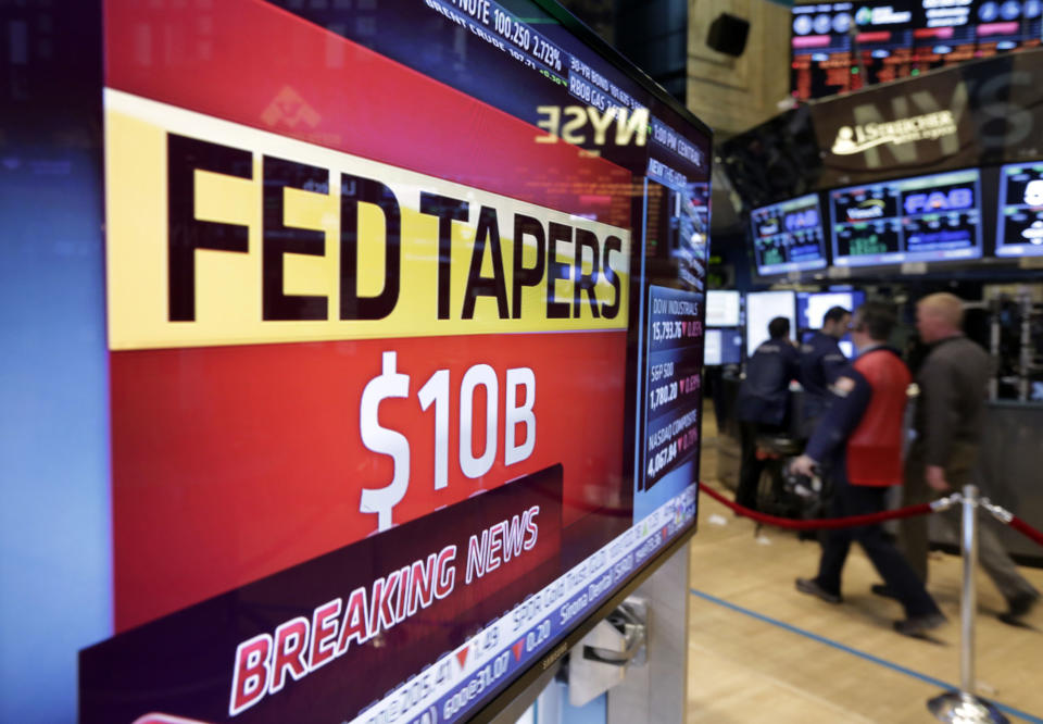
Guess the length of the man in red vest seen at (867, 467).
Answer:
About 1.61 meters.
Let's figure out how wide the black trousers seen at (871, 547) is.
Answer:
About 0.41 meters.
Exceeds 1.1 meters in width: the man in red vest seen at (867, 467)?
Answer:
Nope.
